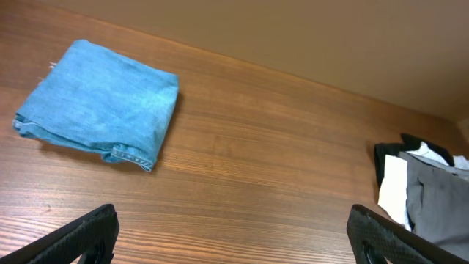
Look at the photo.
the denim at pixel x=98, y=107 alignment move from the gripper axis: 0.25 m to the left, then 0.08 m down
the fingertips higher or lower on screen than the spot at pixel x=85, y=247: higher
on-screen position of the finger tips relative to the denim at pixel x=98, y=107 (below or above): below
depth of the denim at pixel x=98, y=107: 0.43 m
